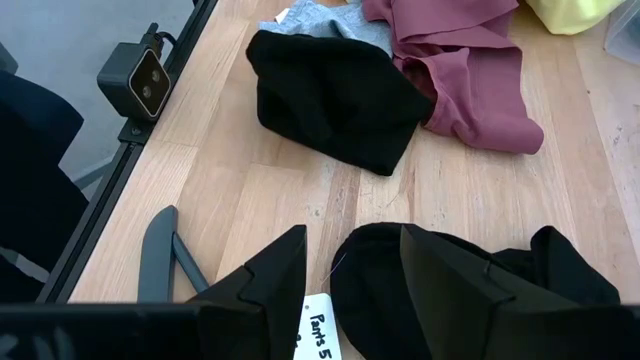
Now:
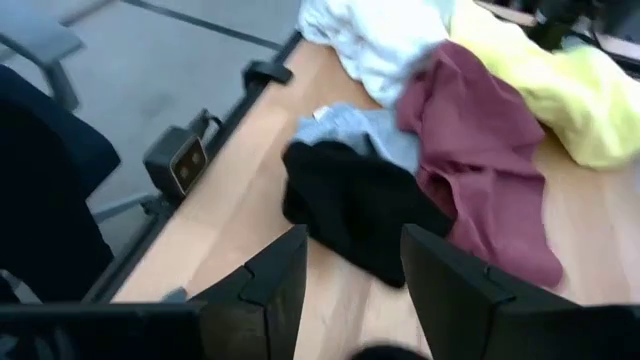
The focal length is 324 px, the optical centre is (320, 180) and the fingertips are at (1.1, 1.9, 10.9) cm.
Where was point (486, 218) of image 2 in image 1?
[465, 95]
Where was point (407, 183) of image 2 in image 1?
[385, 67]
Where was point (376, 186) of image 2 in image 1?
[352, 71]
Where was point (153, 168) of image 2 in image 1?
[111, 91]
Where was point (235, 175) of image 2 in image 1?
[203, 91]
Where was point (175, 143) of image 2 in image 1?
[128, 59]
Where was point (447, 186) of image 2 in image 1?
[424, 70]
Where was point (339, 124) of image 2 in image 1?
[303, 21]
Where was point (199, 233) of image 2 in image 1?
[178, 154]
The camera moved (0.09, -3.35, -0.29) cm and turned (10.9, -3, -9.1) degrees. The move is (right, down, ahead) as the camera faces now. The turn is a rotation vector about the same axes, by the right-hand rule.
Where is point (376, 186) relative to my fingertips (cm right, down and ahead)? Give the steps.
Same point in image 1: (352, 71)
Lens distortion: small
With the camera's turn undone = (352, 71) rotated by (-10.9, 3, 9.1) degrees = (379, 143)
Disparity in y = 143 − 186 = -43 px
Pixels from centre = 143 − 180 = -37 px
Depth = (focal length × move down − pixels from centre × move ahead) / disparity = (324 × (-3.35) − (-37) × (-0.29)) / (-43) = (-1085.4 − 10.73) / (-43) = -1096.13 / (-43) = 25.5 cm
Right of the camera = (x − centre x) × depth / focal length = (376 − 320) × 25.5 / 324 = 4.4 cm
Down from the camera = (y − centre y) × depth / focal length = (186 − 180) × 25.5 / 324 = 0.5 cm
Offset = (right, down, depth) − fingertips = (4.4, 0.5, 25.5) − (1.1, 1.9, 10.9) = (3.3, -1.4, 14.6) cm
Between the fingers? no
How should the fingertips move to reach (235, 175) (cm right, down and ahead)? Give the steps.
Same point in image 1: (203, 91)
Lens distortion: small
With the camera's turn undone = (203, 91) rotated by (-10.9, 3, 9.1) degrees = (236, 140)
Disparity in y = 140 − 175 = -35 px
Pixels from centre = 140 − 180 = -40 px
Depth = (focal length × move down − pixels from centre × move ahead) / disparity = (324 × (-3.35) − (-40) × (-0.29)) / (-35) = (-1085.4 − 11.6) / (-35) = -1097 / (-35) = 31.3 cm
Right of the camera = (x − centre x) × depth / focal length = (235 − 320) × 31.3 / 324 = -8.2 cm
Down from the camera = (y − centre y) × depth / focal length = (175 − 180) × 31.3 / 324 = -0.5 cm
Offset = (right, down, depth) − fingertips = (-8.2, -0.5, 31.3) − (1.1, 1.9, 10.9) = (-9.3, -2.4, 20.4) cm
Between the fingers? no
